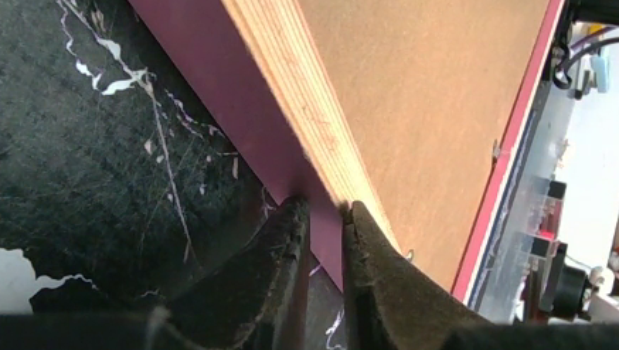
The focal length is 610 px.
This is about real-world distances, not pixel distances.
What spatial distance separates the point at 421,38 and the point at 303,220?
96mm

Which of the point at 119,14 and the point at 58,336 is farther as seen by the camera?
the point at 119,14

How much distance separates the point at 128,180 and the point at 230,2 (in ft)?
0.125

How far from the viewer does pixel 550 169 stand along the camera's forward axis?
3.013 feet

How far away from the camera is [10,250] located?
0.293 feet

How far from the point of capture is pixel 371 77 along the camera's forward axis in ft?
0.569

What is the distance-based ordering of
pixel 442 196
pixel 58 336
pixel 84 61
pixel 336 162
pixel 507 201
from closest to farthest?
pixel 58 336 < pixel 84 61 < pixel 336 162 < pixel 442 196 < pixel 507 201

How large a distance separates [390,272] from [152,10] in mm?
55

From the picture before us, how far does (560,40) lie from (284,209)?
1.838ft

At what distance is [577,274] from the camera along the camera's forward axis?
3.994ft

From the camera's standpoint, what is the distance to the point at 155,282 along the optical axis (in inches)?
4.78

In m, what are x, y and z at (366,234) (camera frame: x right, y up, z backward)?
(0.011, -0.011, -0.117)

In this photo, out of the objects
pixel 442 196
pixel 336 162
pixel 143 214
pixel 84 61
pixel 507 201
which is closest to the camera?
pixel 84 61

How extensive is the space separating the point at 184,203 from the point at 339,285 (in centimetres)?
8.9

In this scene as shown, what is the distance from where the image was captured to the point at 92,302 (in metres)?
0.108

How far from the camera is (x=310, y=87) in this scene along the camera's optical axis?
115 millimetres

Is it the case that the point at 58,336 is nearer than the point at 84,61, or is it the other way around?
the point at 58,336

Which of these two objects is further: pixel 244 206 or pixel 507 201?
pixel 507 201

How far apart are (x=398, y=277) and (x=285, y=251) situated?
0.023 meters

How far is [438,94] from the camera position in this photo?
23.6 cm

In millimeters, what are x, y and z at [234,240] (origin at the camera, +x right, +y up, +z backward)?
(-17, -15, -144)

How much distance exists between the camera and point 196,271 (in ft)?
0.438

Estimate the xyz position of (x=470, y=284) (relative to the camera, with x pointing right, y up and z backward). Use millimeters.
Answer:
(94, -63, -357)
